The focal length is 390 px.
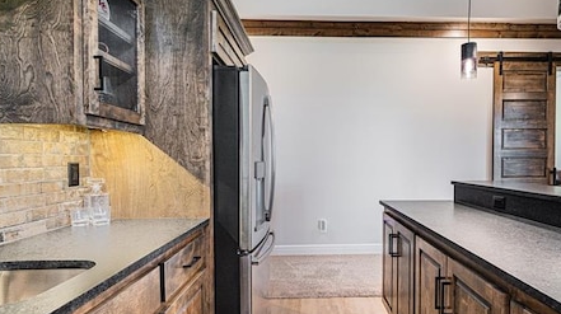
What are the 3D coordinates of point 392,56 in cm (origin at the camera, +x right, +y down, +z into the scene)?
(139, -123, 466)

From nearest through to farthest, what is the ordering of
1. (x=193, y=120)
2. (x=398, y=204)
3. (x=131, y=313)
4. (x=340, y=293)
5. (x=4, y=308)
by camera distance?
(x=4, y=308), (x=131, y=313), (x=193, y=120), (x=398, y=204), (x=340, y=293)

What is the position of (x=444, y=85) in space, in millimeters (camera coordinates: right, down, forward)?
(2051, -888, 4639)

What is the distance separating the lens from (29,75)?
1.56 meters

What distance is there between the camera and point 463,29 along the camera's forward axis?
4.59 metres

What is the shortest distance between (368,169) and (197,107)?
305 cm

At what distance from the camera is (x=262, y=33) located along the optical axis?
4671 mm

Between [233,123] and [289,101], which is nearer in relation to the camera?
[233,123]

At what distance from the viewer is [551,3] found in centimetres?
368

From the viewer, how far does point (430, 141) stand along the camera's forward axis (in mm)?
4658

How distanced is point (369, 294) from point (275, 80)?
2.68 m

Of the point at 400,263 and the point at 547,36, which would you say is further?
the point at 547,36

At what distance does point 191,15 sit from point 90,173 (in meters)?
0.98

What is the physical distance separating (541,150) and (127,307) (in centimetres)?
493

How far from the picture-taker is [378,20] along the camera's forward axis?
14.6ft

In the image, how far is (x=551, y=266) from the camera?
3.43ft

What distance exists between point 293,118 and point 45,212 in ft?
10.4

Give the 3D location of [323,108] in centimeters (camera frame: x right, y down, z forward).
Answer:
(54, -59, 469)

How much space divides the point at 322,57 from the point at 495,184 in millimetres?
2860

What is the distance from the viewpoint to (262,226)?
2478 mm

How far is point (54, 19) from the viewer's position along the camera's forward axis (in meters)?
1.54

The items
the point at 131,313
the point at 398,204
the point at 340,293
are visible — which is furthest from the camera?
the point at 340,293

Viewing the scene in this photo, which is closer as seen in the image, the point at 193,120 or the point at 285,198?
the point at 193,120
